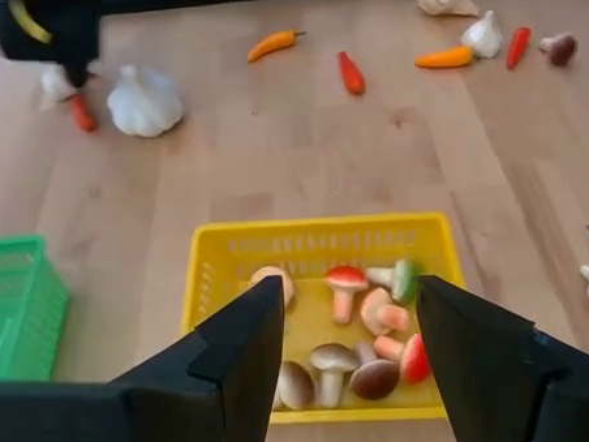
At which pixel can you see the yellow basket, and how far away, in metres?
(323,237), 0.261 metres

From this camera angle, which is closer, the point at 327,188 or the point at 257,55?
the point at 327,188

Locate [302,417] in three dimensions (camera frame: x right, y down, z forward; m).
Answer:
(0.004, 0.092, 0.195)

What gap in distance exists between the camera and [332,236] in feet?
0.853

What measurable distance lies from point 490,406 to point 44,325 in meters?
0.274

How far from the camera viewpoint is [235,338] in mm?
71

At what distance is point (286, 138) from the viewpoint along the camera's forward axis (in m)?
0.371

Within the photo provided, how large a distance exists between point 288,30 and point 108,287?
0.304 metres

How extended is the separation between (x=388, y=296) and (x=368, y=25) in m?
0.321

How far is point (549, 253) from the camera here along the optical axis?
28.9 centimetres

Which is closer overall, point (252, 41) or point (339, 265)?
point (339, 265)

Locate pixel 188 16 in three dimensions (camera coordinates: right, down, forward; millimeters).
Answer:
(-121, -233, 490)

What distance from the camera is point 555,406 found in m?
0.053

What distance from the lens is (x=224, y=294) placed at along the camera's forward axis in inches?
10.76

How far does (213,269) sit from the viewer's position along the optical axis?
26.3 centimetres

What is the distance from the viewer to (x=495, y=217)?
0.309 m

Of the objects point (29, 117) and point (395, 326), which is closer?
point (395, 326)

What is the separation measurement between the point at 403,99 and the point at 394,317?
0.220 m
